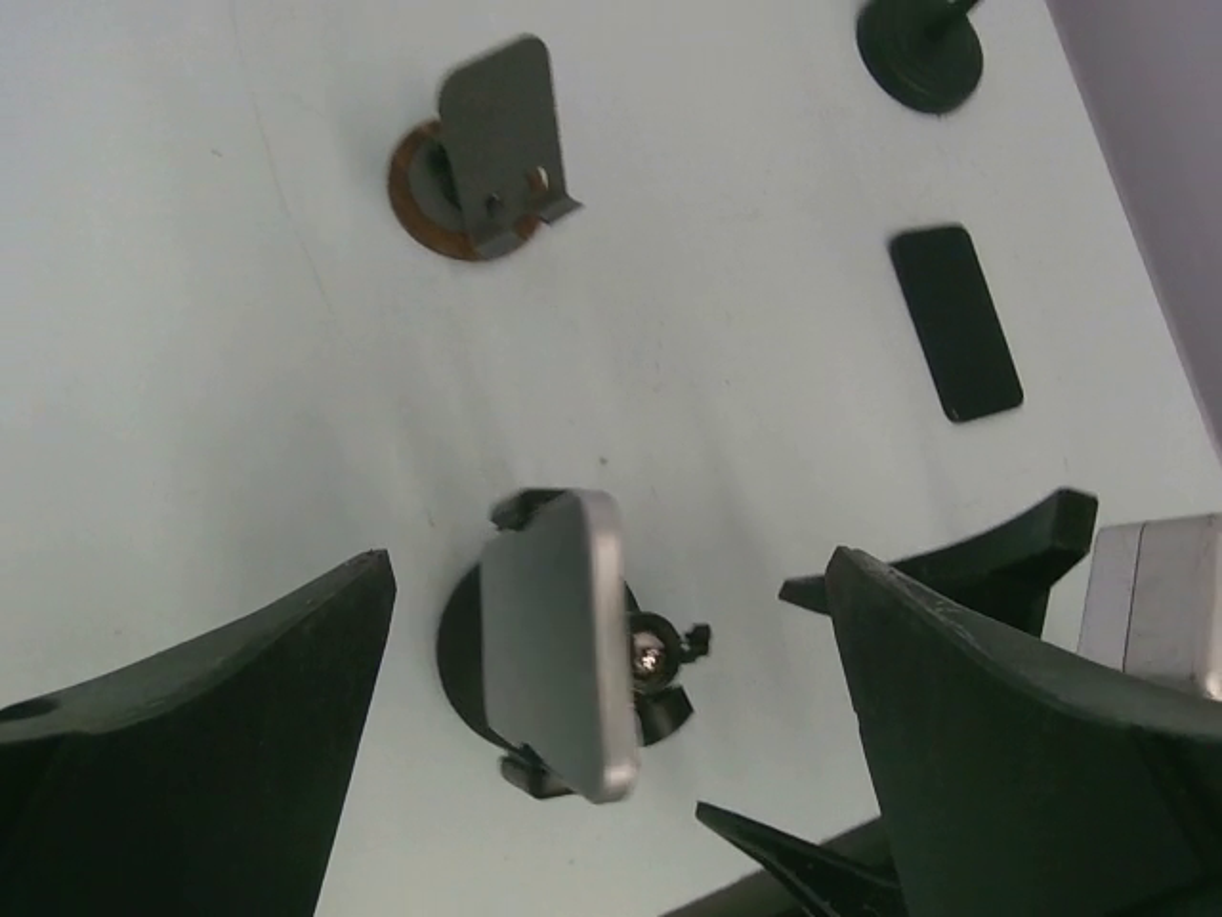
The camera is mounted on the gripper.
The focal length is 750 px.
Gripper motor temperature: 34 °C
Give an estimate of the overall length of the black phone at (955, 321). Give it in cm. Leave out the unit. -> 14.5
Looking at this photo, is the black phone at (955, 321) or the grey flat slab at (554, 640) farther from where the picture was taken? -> black phone
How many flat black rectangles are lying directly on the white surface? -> One
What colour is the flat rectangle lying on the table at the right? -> Black
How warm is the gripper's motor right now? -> The gripper motor is at 34 °C.
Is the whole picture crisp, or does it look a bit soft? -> The picture looks a bit soft, with slightly blurred edges.
